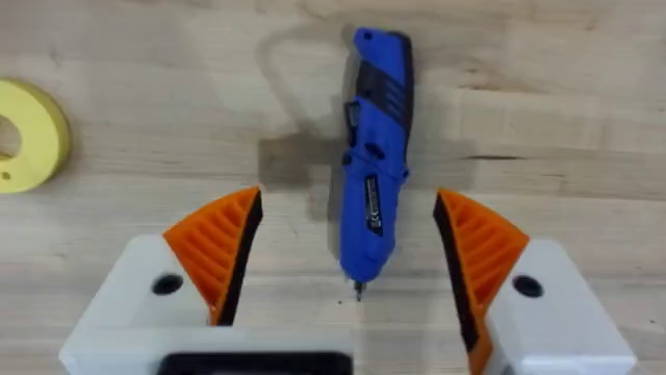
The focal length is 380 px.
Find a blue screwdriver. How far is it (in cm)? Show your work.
Position in the image: (372, 171)
Endpoints: (369, 281), (382, 30)
Size in the image = √((382 - 369)² + (281 - 30)²) = 251 px
Real size ≈ 19.6 cm
Distance = focal length · real size / size in the image = 380 · 19.6 / 251 = 29.7 cm
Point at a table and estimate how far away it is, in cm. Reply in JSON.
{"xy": [563, 94], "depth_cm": 33.0}
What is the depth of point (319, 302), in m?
0.362
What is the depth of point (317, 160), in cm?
32.6
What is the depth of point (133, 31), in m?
0.289
